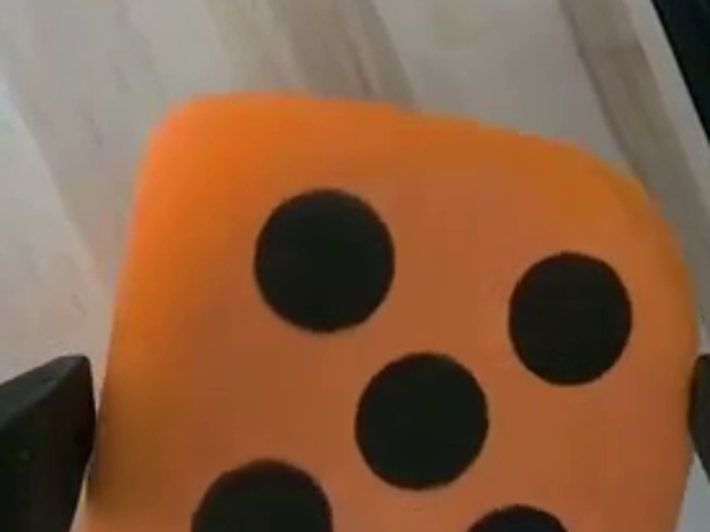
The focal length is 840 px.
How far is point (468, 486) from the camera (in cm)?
10.1
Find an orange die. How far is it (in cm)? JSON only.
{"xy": [396, 460], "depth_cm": 10.0}
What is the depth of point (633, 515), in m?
0.104
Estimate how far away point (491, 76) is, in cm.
18.8
